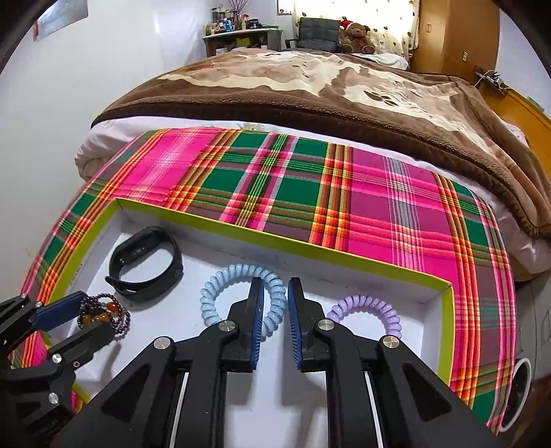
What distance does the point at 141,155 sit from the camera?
0.247 metres

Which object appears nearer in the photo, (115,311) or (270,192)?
(115,311)

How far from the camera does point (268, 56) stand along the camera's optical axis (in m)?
0.989

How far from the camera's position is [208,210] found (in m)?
0.182

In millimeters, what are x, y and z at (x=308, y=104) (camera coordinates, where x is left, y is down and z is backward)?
(-64, -235, -339)

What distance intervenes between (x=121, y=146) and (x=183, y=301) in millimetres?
496

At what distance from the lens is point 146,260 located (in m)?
0.150

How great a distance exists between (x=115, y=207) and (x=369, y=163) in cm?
26.5

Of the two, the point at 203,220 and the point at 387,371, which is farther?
the point at 203,220

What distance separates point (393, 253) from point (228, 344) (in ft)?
0.463

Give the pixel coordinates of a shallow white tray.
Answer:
[446,330]

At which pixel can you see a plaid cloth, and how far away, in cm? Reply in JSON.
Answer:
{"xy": [310, 193], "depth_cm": 18.8}

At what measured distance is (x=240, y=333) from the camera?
0.249ft

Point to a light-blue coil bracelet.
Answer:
(241,292)

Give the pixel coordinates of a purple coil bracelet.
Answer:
(364, 308)

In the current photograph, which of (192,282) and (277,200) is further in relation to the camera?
(277,200)

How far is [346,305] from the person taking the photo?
0.395 ft

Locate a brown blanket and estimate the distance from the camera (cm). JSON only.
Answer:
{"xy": [344, 104], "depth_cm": 41.3}

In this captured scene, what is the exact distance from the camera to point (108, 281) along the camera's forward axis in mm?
119

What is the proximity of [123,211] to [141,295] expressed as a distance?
0.089m

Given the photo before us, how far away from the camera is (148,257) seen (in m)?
0.151

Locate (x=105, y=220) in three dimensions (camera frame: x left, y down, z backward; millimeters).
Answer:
(153, -10, -148)
